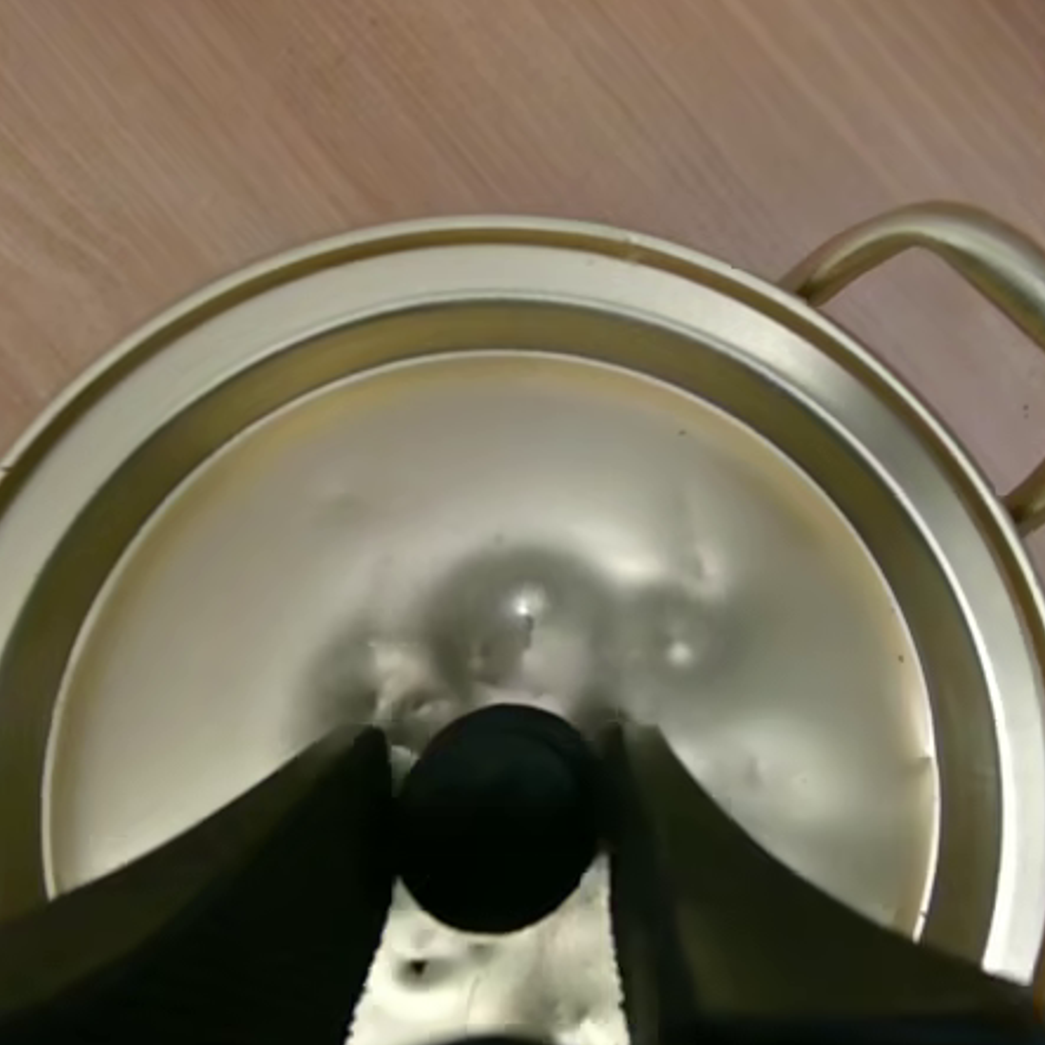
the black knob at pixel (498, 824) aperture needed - 1.0 inches.
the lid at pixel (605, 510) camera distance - 5.6 inches.
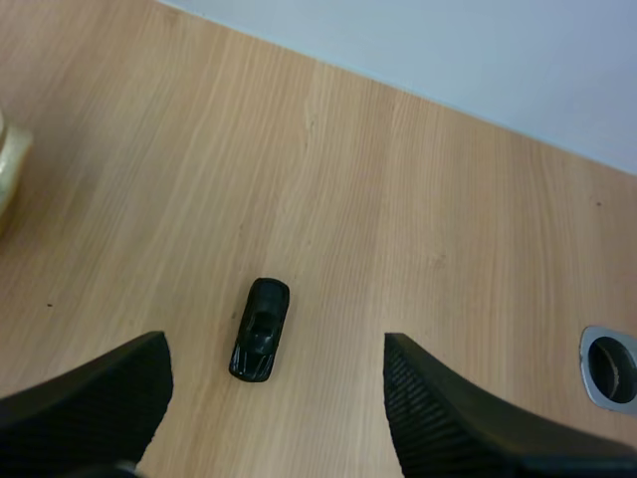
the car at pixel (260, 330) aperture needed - 1.0 inches.
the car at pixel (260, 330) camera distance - 9.7 inches.
